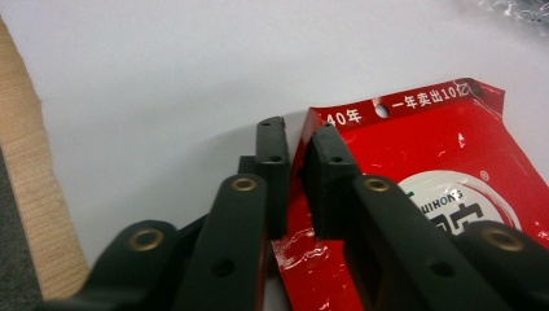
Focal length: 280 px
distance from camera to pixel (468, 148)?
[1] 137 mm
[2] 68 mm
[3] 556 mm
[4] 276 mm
1

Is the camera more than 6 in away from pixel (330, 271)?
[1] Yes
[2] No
2

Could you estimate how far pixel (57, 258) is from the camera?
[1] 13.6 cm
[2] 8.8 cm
2

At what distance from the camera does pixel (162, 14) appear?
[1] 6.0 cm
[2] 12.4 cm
2

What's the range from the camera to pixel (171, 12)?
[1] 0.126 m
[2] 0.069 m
1

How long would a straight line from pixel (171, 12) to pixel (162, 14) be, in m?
0.004 m

